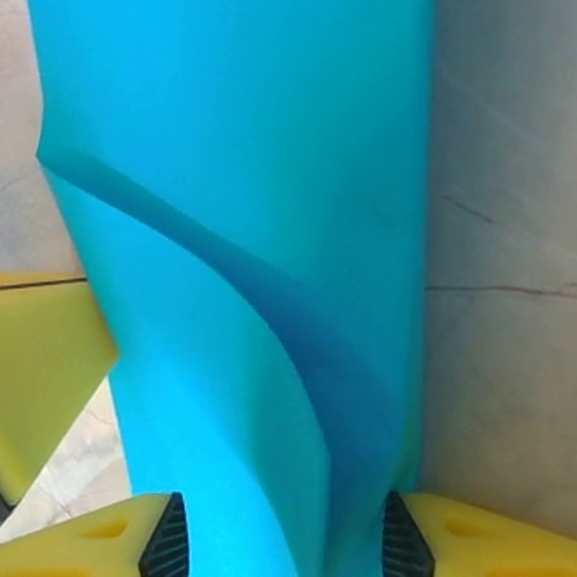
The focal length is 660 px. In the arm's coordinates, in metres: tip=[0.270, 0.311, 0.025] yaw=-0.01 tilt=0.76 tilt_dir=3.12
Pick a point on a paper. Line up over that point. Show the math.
Paper: pixel (232, 74)
Spot straight below the gripper: (325, 492)
Error right in the image ≈ -0.021 m
Error up in the image ≈ 0.058 m
Image right, in the arm's axes = (cos(yaw), sin(yaw)) = (cos(-0.01), sin(-0.01)) = (1.000, -0.010)
Image up, in the arm's axes = (-sin(yaw), cos(yaw)) = (0.010, 1.000)
Move = error right × image right + error up × image up = -0.021 × (1.000, -0.010) + 0.058 × (0.010, 1.000) = (-0.020, 0.058) m
Goal = tip + move = (0.270, 0.311) + (-0.020, 0.058) = (0.250, 0.369) m
Distance to move = √((-0.020)² + 0.058²) = 0.061 m
Lined up to begin with (within 0.02 m)? 0.061 ≥ 0.02, so no
